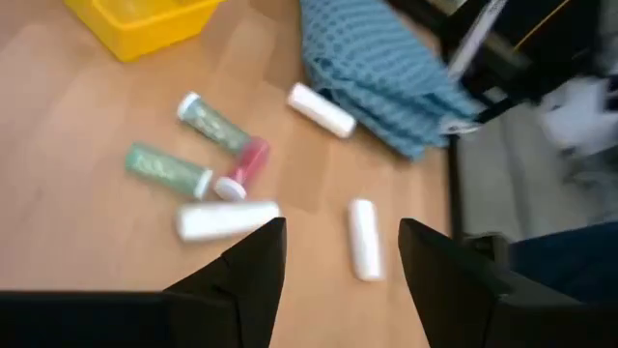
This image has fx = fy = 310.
If objects were handed over in order from the top of the image to the bottom, which of the cap at (230, 189) or the white roll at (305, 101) would be handed over last?
A) the cap B) the white roll
A
After applying np.flipud to the image, which would appear higher, the white roll or the cap at (230, 189)?
A) the white roll B) the cap
B
